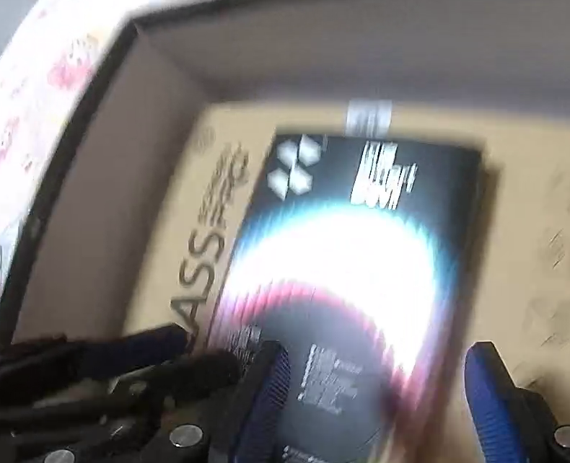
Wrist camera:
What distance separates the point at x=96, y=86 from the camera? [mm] about 250 millimeters
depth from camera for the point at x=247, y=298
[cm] about 19.0 centimeters
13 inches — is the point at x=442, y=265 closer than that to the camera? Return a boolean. true
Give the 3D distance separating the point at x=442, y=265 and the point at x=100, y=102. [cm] about 22.2 centimeters
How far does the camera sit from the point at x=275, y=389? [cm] about 11.0 centimeters
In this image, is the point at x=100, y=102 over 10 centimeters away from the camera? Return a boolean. true
